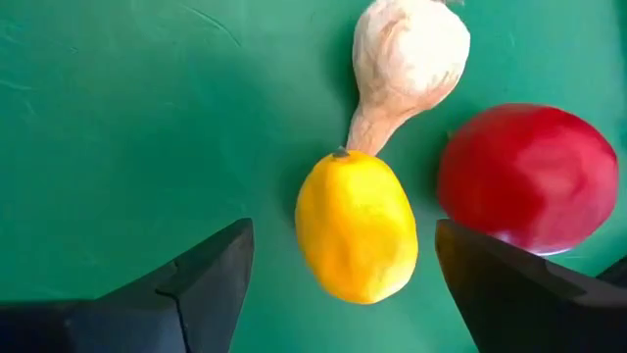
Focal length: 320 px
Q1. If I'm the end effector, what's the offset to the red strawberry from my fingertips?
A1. 7.1 cm to the right, then 1.4 cm up, then 1.8 cm forward

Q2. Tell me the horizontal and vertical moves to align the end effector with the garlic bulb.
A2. 2.0 cm to the right, then 5.6 cm up

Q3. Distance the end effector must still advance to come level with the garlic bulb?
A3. 1.7 cm

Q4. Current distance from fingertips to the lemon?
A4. 0.6 cm

